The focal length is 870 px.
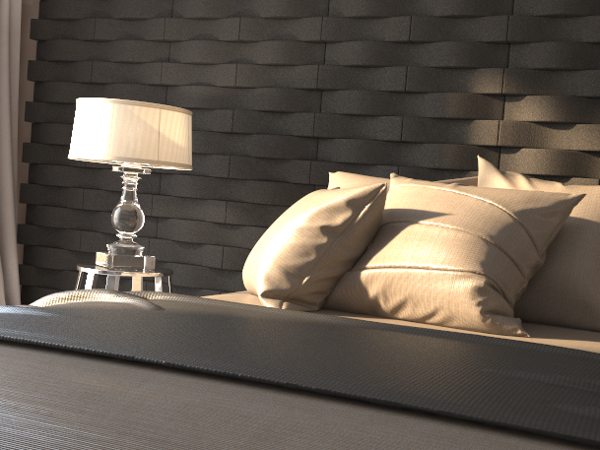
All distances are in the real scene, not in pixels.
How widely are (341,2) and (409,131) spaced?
64cm

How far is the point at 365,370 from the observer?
1.55 meters

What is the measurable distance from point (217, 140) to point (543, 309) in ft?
6.29

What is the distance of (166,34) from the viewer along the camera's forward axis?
402 cm

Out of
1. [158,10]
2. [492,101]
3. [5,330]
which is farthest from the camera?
[158,10]

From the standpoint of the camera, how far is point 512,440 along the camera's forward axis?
1.28 meters

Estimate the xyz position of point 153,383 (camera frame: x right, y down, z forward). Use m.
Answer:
(-0.25, 0.28, 1.54)

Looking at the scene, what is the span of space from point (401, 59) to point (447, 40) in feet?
0.68

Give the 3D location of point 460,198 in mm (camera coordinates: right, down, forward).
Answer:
(451, -75, 2406)

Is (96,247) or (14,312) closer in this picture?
(14,312)

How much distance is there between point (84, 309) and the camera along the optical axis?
2104 millimetres

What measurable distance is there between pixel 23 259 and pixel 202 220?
42.9 inches

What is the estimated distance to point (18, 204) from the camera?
4562 millimetres

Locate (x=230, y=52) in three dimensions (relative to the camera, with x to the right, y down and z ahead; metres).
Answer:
(-0.30, -0.75, 3.89)

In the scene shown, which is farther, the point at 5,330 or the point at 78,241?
the point at 78,241

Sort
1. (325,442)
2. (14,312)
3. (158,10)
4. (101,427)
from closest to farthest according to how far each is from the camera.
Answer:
(325,442) → (101,427) → (14,312) → (158,10)

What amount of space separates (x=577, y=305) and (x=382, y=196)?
637 millimetres

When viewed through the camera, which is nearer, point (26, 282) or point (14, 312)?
point (14, 312)

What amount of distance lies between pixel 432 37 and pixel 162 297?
66.1 inches

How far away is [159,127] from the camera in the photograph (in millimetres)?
3322

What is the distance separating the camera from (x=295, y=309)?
2.36 meters

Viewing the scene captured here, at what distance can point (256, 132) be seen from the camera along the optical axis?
150 inches

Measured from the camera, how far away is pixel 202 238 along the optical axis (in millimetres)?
3924
